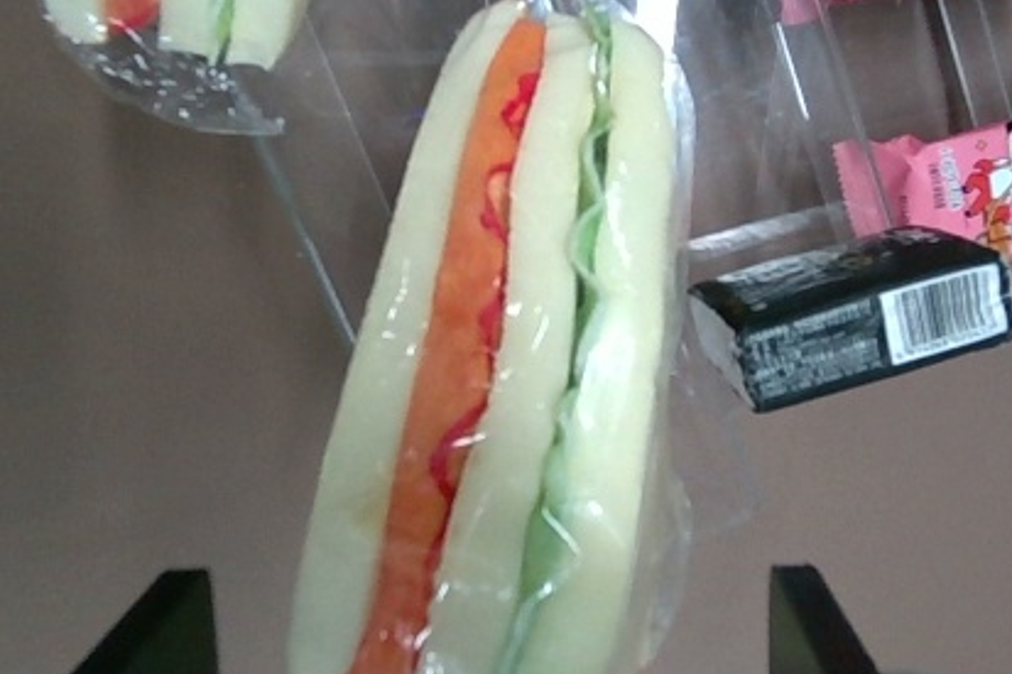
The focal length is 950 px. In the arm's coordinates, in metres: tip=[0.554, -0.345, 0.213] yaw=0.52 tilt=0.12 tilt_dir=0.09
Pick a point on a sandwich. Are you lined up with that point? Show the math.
Sandwich: at (498, 449)
Spot straight below the gripper: (500, 575)
Gap right in the image ≈ 0.001 m
Gap up in the image ≈ 0.024 m
Image right, in the arm's axes = (cos(yaw), sin(yaw)) = (cos(0.52), sin(0.52)) = (0.868, 0.497)
Image up, in the arm's axes = (-sin(yaw), cos(yaw)) = (-0.497, 0.868)
Move = gap right · image right + gap up · image up = 0.001 · (0.868, 0.497) + 0.024 · (-0.497, 0.868) = (-0.011, 0.021) m
Goal = tip + move = (0.554, -0.345) + (-0.011, 0.021) = (0.543, -0.324) m
Distance to move = √((-0.011)² + 0.021²) = 0.024 m
Lined up (within 0.02 m)? 0.024 ≥ 0.02, so no
